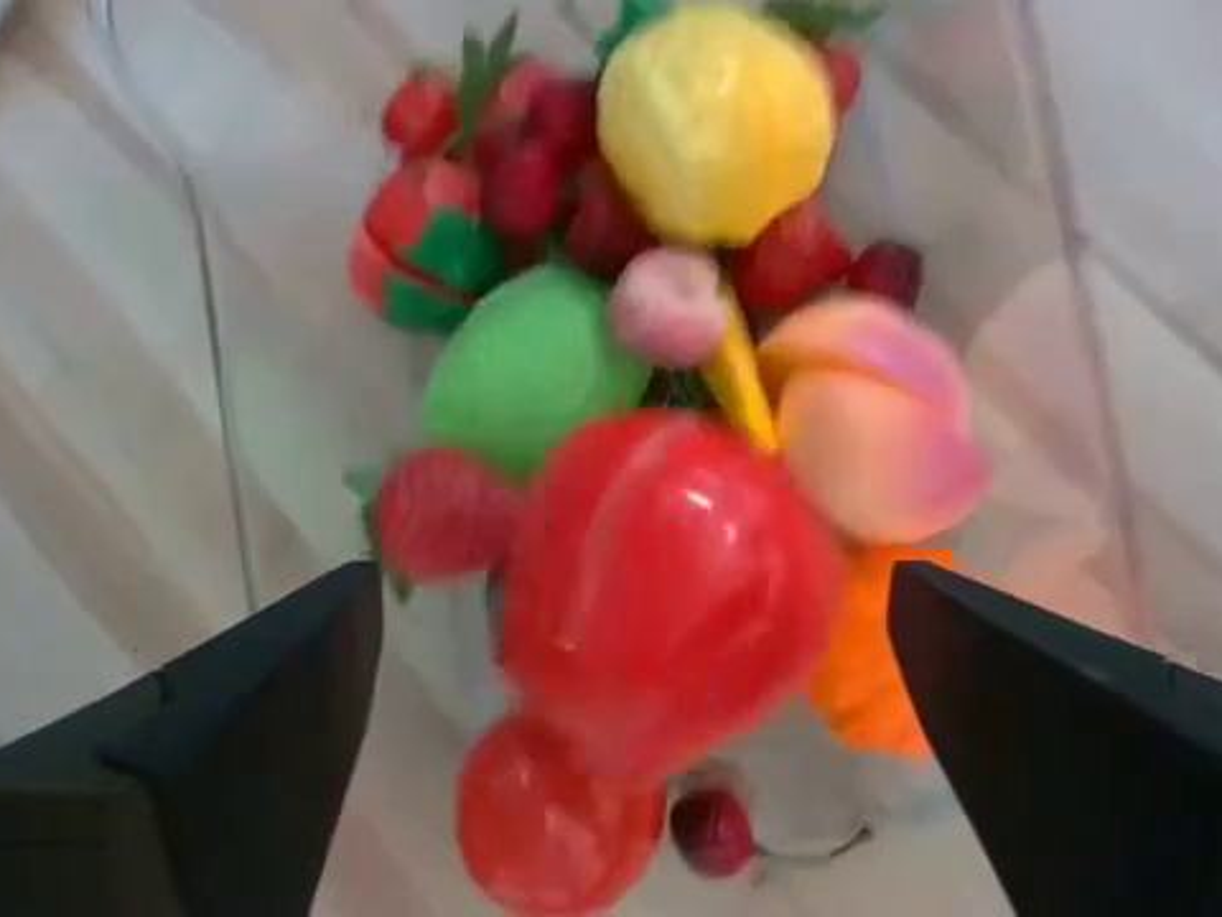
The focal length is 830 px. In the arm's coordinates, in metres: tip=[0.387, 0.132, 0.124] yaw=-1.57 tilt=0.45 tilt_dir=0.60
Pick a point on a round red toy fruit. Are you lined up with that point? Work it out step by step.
Round red toy fruit: pixel (663, 587)
Going straight down, the gripper lands at: (693, 566)
Offset right in the picture ≈ -0.005 m
Offset up in the picture ≈ -0.003 m
Picture right, in the arm's axes = (cos(yaw), sin(yaw)) = (cos(-1.57), sin(-1.57)) = (0.001, -1.000)
Picture up, in the arm's axes = (-sin(yaw), cos(yaw)) = (1.000, 0.001)
Move = offset right * picture right + offset up * picture up = -0.005 * (0.001, -1.000) + (-0.003) * (1.000, 0.001) = (-0.003, 0.005) m
Target = tip + move = (0.387, 0.132) + (-0.003, 0.005) = (0.384, 0.137) m
Length of the move = sqrt((-0.003)^2 + 0.005^2) = 0.006 m
Lined up (within 0.02 m)? 0.006 < 0.02, so yes
